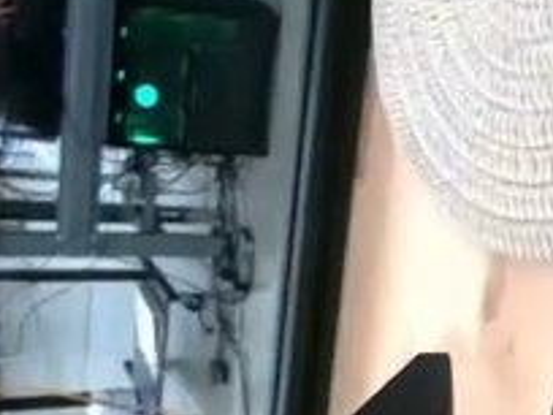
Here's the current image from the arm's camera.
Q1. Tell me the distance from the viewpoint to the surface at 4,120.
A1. 257.6 cm

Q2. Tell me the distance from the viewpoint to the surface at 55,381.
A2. 374.3 cm

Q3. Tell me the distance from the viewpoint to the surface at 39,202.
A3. 261.0 cm

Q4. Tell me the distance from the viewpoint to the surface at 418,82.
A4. 28.1 cm

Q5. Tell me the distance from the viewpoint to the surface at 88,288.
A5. 373.8 cm

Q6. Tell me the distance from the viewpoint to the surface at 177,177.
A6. 284.7 cm

